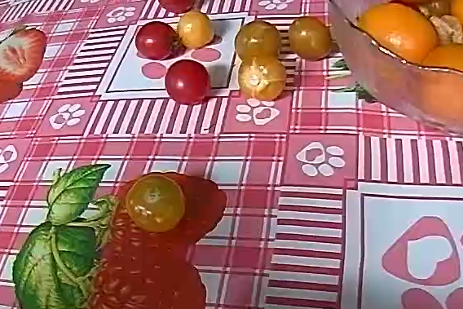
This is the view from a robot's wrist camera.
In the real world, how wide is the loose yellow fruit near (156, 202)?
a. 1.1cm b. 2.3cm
b.
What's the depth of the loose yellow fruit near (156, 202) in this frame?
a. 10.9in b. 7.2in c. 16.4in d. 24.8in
b.
